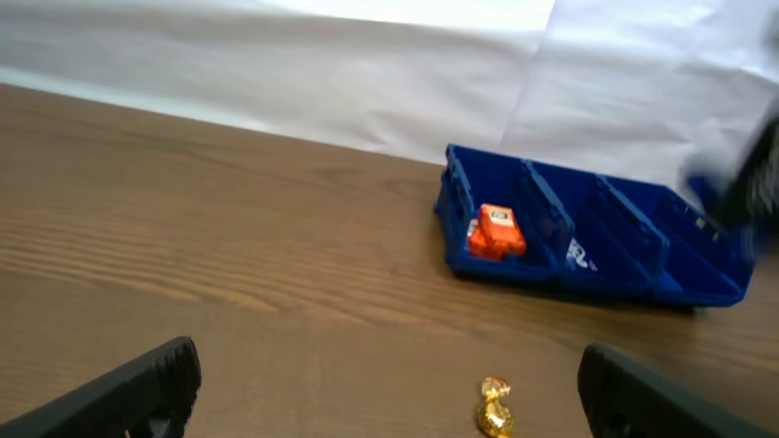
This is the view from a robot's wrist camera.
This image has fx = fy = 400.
[request] Where in the image can you see the tray?
[reply] <487, 260>
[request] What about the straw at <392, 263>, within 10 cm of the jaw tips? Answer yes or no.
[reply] can't see any straw
